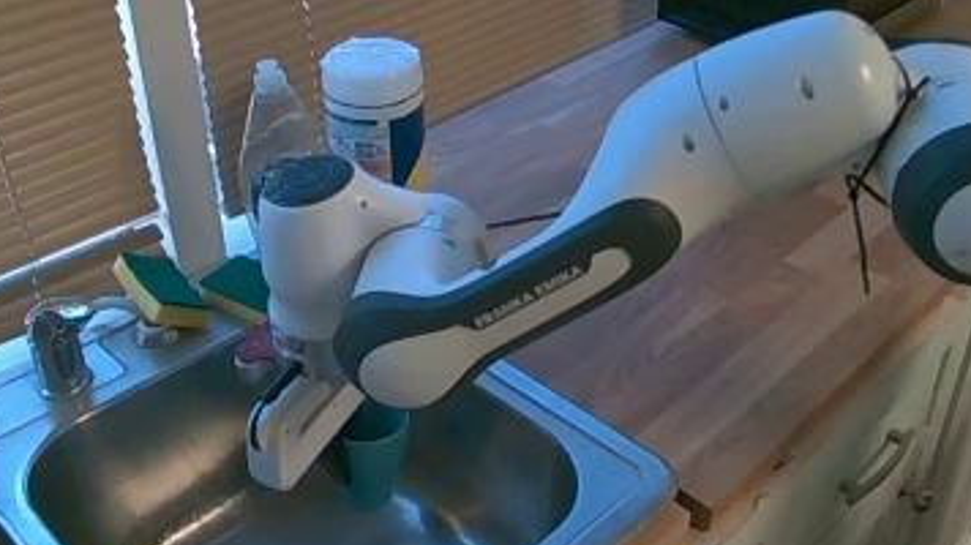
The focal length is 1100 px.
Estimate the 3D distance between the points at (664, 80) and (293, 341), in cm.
35.9
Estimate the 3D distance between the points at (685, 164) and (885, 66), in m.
0.138
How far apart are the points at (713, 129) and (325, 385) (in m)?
0.395
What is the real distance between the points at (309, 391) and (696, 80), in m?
0.401
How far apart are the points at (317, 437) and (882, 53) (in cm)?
53.8
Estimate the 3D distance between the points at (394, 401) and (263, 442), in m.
0.157
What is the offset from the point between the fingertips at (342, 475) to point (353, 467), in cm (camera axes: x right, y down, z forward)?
1.1, -1.0, -1.0
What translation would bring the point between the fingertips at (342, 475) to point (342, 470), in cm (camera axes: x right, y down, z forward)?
0.3, -1.3, -3.0
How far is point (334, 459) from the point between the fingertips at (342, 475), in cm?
4.6
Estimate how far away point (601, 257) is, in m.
0.721
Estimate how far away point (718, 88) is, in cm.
71.2
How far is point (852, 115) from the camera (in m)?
0.689
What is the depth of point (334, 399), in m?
0.930
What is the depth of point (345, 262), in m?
0.832
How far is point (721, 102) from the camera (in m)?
0.709
